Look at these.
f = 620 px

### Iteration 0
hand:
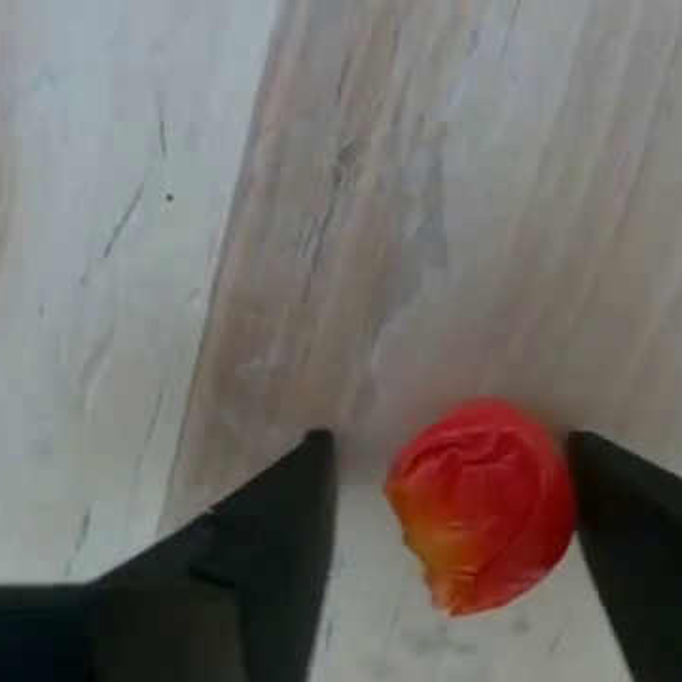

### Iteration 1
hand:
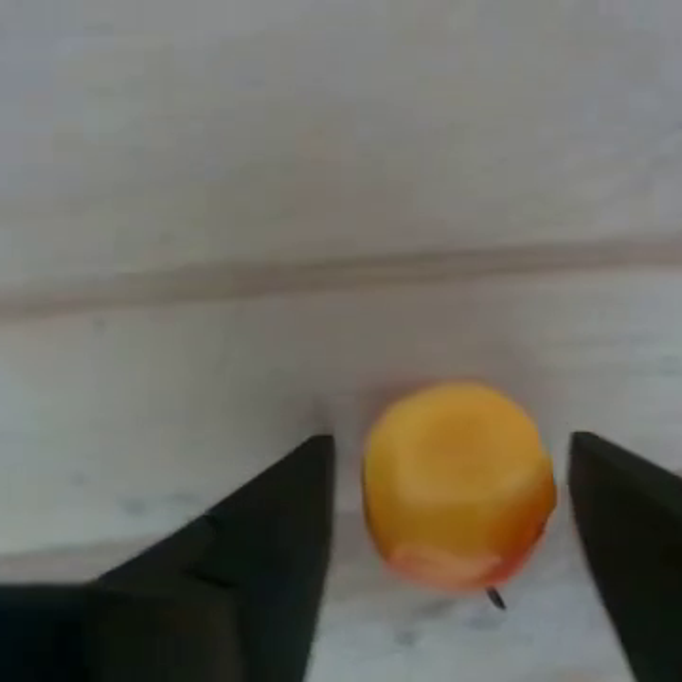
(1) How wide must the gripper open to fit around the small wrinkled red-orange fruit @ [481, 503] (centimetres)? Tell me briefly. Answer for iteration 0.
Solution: The small wrinkled red-orange fruit @ [481, 503] measures 2.6 cm across.
